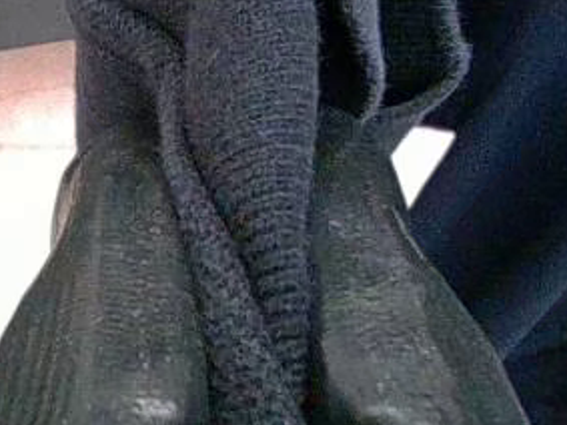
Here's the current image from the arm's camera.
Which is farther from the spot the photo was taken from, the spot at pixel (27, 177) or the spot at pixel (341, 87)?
spot at pixel (27, 177)

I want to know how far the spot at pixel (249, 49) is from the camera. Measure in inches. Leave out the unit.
2.7

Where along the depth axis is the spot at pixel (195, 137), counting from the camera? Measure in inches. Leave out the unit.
2.7

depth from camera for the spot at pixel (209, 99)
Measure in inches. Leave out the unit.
2.7

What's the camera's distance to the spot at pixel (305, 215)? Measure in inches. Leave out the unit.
2.6

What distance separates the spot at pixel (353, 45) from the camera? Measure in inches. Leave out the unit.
3.1

